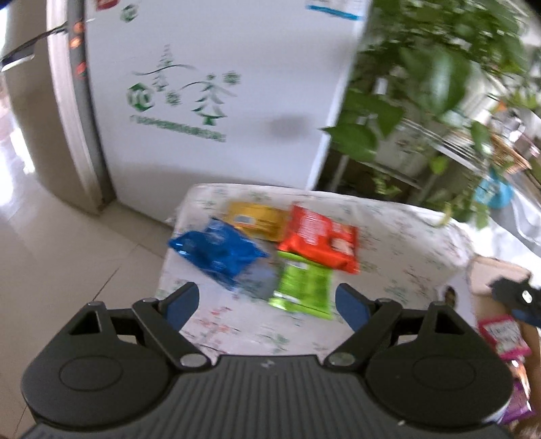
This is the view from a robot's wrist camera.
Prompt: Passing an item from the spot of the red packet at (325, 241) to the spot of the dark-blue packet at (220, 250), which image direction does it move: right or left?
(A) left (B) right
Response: (A)

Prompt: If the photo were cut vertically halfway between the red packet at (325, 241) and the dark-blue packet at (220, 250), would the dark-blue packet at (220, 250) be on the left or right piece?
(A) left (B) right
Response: (A)

